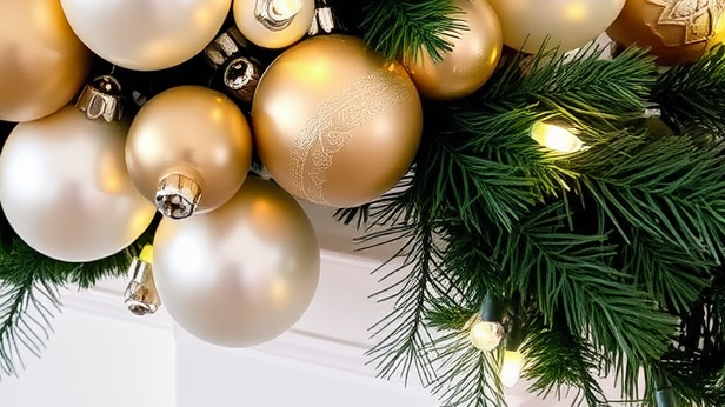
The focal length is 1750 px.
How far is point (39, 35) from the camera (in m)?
0.80
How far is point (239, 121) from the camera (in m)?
0.79
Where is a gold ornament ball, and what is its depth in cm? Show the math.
Position in the image: (336, 121)
Edges: (283, 53), (390, 188)
Size in pixels = √((390 − 283)² + (188 − 53)²) = 172 px
Actual size ≈ 7.6 cm
Depth = focal length × actual size ÷ size in pixels = 1750 × 7.6 ÷ 172 = 77.3 cm
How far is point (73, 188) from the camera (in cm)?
81.5
